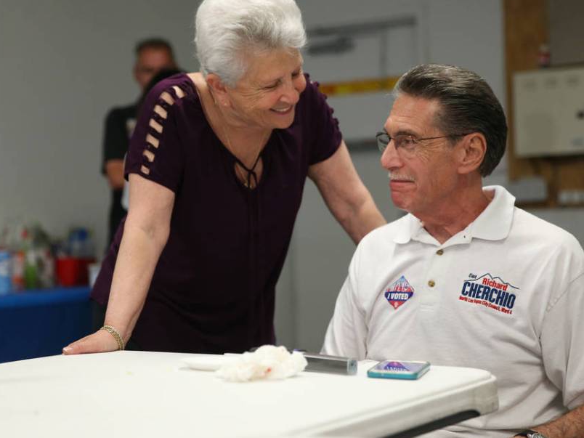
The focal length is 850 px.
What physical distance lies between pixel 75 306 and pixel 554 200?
3.01 m

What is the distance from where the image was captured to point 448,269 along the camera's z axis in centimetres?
176

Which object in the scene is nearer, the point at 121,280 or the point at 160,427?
the point at 160,427

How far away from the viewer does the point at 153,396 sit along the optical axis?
1.18 m

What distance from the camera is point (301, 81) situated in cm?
191

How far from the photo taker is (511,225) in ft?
5.70

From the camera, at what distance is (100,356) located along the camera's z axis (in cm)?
160

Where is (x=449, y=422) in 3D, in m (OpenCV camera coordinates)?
(0.21, 0.27, 1.14)

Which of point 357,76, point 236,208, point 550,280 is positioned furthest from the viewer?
point 357,76

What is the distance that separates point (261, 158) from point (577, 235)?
366 cm

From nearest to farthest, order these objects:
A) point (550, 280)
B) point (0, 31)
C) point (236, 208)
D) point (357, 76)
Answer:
1. point (550, 280)
2. point (236, 208)
3. point (0, 31)
4. point (357, 76)

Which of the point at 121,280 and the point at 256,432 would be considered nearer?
the point at 256,432

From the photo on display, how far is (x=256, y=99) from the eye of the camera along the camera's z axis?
186 centimetres

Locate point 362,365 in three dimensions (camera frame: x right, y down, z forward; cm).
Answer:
(11, 24, 138)

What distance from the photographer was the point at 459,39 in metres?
5.61

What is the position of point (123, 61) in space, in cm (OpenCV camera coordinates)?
(-113, -105, 571)

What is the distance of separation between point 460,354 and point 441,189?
36 centimetres

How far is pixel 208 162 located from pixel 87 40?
3.74 m

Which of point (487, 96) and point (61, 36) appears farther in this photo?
point (61, 36)

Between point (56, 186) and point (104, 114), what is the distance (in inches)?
23.6

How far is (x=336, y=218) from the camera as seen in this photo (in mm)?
2336

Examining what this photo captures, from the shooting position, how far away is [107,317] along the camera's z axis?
5.89ft

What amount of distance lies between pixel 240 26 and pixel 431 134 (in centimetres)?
47
